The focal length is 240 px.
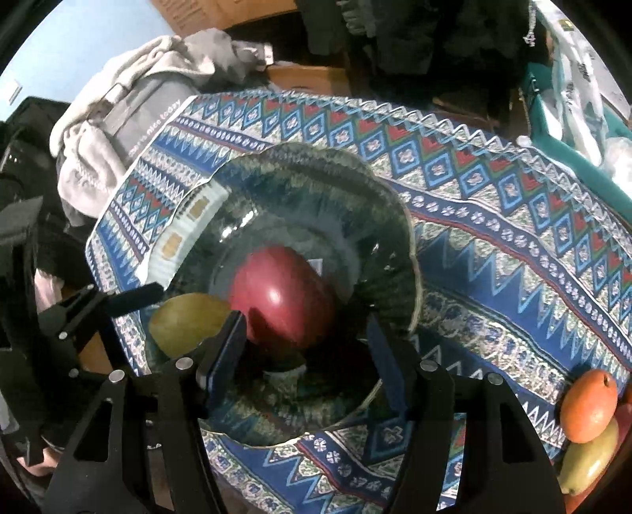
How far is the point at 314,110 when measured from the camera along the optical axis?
251mm

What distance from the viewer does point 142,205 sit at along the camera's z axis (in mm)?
332

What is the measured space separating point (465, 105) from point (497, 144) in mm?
495

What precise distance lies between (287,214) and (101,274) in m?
0.323

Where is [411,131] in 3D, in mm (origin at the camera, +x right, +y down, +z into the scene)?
(104, -123, 203)

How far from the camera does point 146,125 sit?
0.376 m

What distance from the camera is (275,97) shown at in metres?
0.283

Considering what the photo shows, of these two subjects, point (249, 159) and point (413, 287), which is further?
point (249, 159)

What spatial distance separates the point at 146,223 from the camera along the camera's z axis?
315 mm

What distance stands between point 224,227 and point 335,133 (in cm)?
15.8

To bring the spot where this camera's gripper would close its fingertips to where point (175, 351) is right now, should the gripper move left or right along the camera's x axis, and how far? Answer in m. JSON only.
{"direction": "left", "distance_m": 0.101}

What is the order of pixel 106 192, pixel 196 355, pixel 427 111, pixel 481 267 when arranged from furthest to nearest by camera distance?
1. pixel 106 192
2. pixel 427 111
3. pixel 481 267
4. pixel 196 355

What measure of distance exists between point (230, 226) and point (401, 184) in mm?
177

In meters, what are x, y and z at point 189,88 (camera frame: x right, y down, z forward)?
(-0.257, -0.369, 0.400)

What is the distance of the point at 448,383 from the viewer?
0.061 metres

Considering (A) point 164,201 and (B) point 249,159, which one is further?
(A) point 164,201

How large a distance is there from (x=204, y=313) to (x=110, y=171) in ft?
1.373

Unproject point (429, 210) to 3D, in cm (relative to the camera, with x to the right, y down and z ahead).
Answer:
(10.1, -3.7, 17.8)

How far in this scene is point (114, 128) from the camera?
1.067 feet

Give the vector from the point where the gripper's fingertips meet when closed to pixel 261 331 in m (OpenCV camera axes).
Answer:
(-0.026, 0.006, 0.002)

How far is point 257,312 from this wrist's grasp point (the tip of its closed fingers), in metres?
0.028

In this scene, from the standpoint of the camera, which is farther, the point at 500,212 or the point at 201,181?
the point at 201,181

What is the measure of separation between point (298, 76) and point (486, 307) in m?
0.800

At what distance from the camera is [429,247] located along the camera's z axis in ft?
0.541

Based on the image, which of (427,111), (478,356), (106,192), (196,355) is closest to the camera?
(196,355)

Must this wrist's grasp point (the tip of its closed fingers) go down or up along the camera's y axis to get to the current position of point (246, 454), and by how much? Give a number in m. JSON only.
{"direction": "down", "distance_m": 0.127}

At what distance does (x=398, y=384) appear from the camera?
71 millimetres
